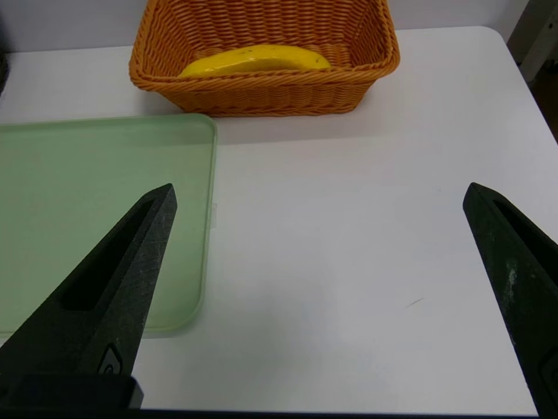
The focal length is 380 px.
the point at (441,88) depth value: 494mm
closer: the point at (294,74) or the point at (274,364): the point at (274,364)
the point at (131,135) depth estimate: 476mm
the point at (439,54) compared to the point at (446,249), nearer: the point at (446,249)
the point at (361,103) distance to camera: 488mm
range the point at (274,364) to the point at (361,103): 335mm
